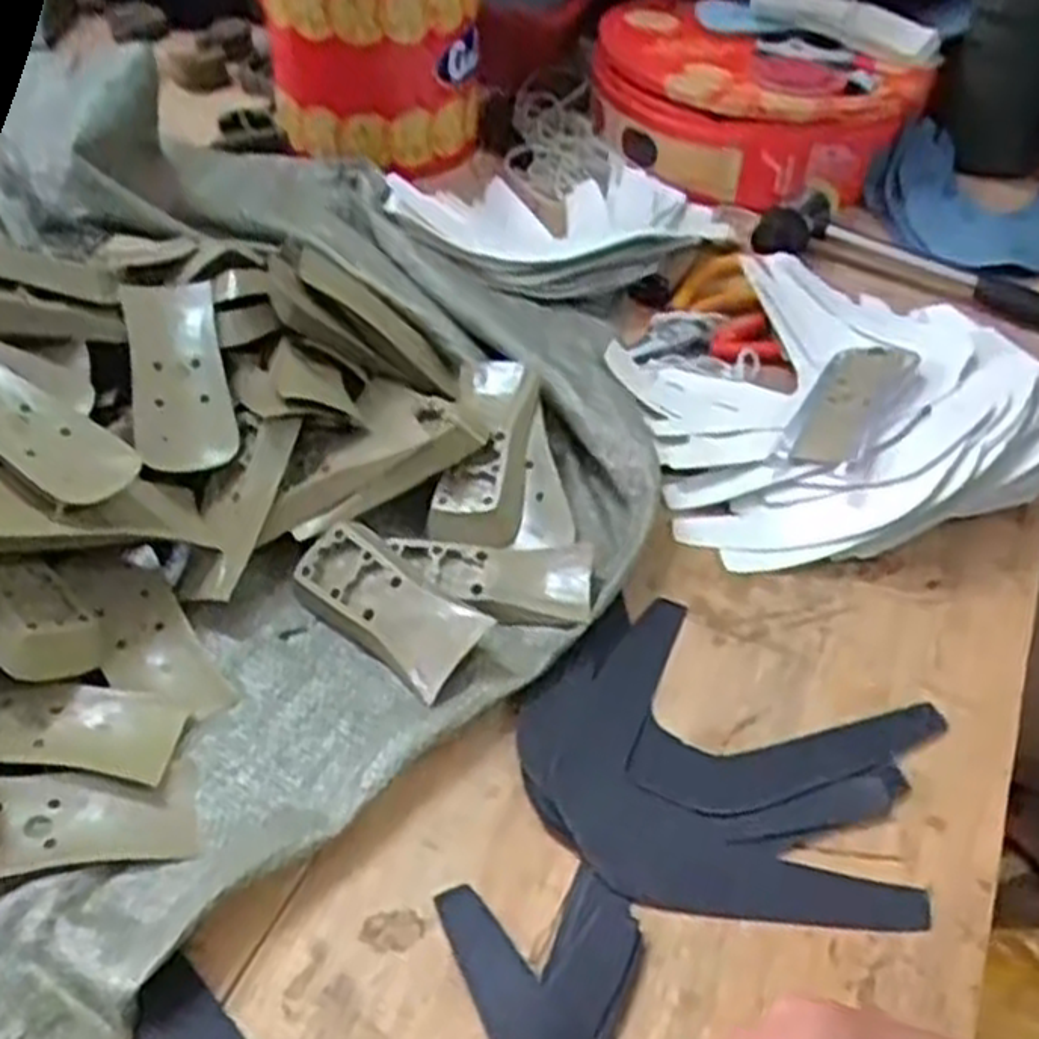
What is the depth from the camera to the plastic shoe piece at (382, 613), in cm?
48.1
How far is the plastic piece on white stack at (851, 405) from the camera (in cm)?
57.7
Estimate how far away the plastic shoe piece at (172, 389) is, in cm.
51.1
